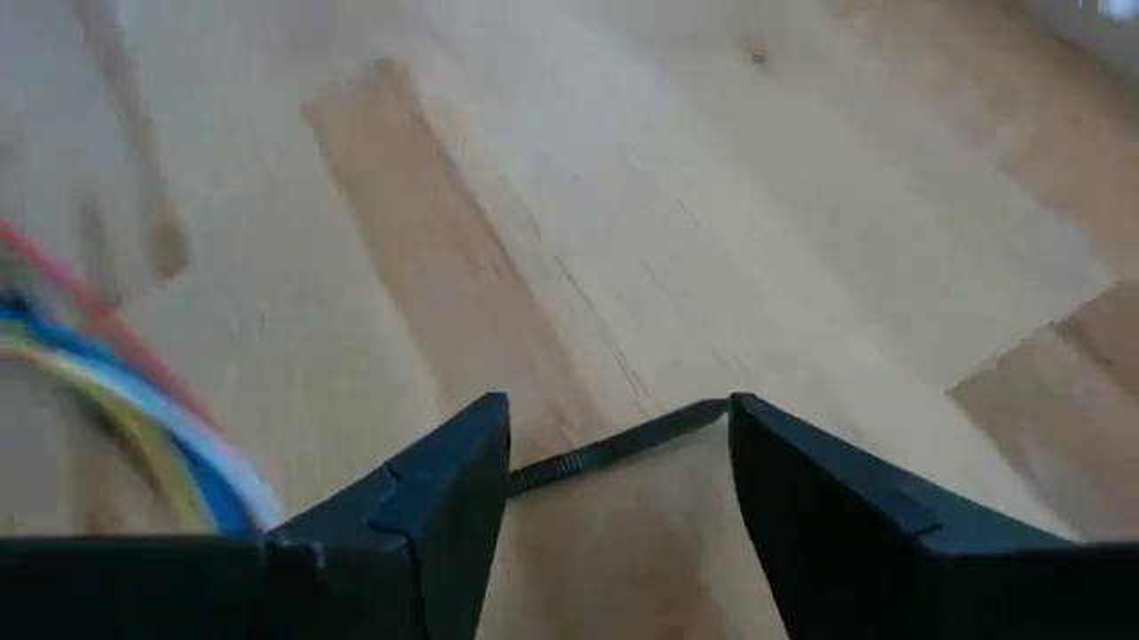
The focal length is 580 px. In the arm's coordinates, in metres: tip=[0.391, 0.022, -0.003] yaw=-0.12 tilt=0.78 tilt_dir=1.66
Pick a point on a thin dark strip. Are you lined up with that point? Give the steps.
Thin dark strip: pixel (614, 445)
Where the gripper would land, going straight down: (631, 429)
Offset right in the image ~ -0.004 m
Offset up in the image ~ -0.002 m
Image right, in the arm's axes = (cos(yaw), sin(yaw)) = (cos(-0.12), sin(-0.12)) = (0.993, -0.120)
Image up, in the arm's axes = (-sin(yaw), cos(yaw)) = (0.120, 0.993)
Move = offset right * image right + offset up * image up = -0.004 * (0.993, -0.120) + (-0.002) * (0.120, 0.993) = (-0.004, -0.002) m
New position = tip + move = (0.391, 0.022) + (-0.004, -0.002) = (0.387, 0.020) m
Distance to move = sqrt((-0.004)**2 + (-0.002)**2) = 0.004 m
Lined up (within 0.02 m)? 0.004 < 0.02, so yes
